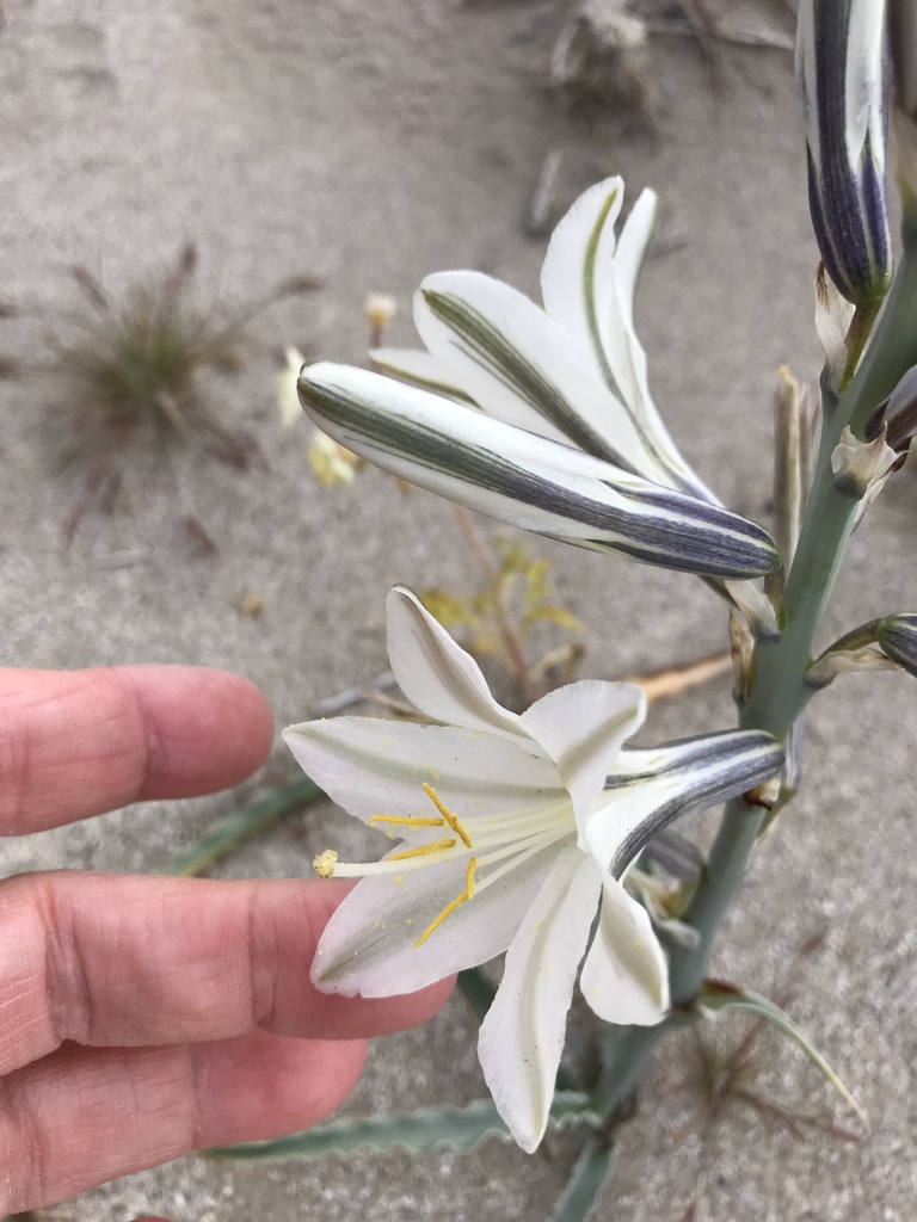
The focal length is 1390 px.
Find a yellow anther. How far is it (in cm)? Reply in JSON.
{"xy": [453, 905], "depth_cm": 14.6}
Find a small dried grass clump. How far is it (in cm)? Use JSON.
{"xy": [149, 372], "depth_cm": 30.2}
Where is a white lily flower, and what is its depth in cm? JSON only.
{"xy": [509, 847], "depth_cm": 15.0}
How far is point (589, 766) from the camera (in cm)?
12.7
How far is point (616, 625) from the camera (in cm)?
28.2
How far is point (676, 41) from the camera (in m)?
0.368
